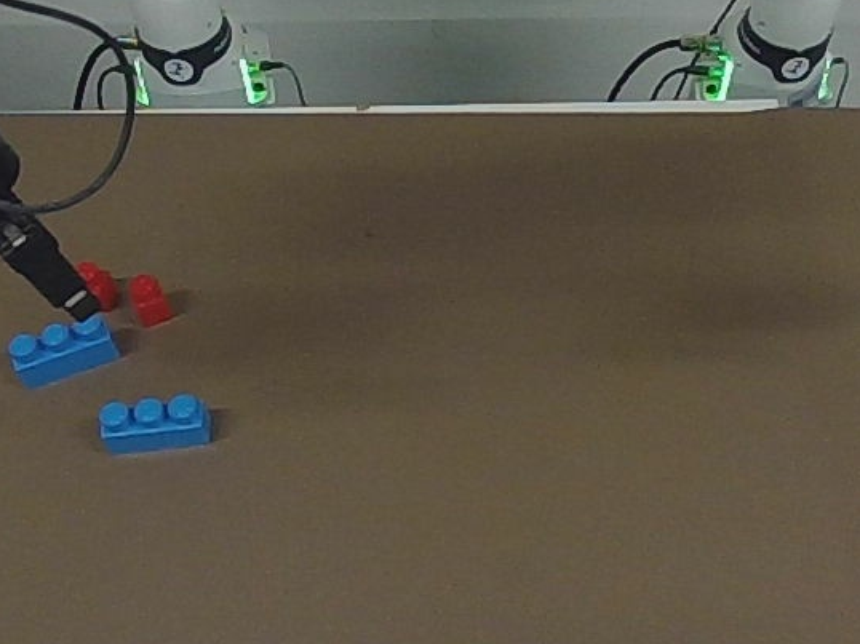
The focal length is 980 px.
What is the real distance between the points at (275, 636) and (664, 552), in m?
0.359
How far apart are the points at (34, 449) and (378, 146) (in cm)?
51.9
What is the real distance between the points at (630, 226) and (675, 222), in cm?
5.4
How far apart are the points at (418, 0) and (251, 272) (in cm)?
94.1
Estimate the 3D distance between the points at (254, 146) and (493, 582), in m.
0.620
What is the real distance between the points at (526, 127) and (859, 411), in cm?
52.7
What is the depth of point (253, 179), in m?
1.174
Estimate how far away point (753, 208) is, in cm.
116.5
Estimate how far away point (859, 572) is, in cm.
90.4
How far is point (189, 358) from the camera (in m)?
1.027
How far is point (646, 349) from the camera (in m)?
1.043
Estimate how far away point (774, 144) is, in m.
1.216
